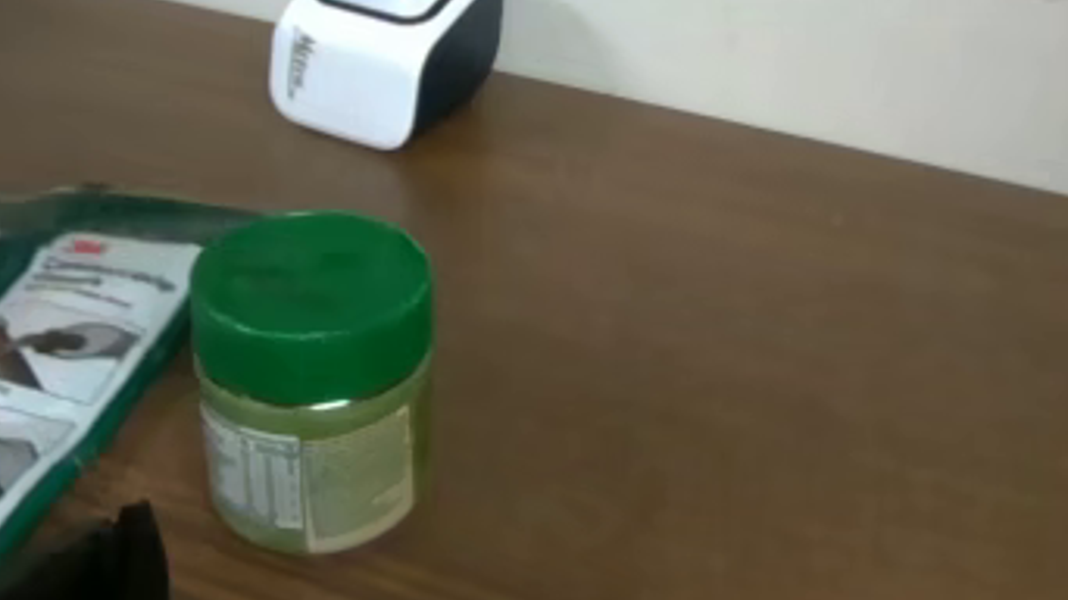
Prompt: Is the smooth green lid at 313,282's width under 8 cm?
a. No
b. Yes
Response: b.

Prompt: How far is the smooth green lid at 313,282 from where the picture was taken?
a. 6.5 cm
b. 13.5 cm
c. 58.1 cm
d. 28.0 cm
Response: d.

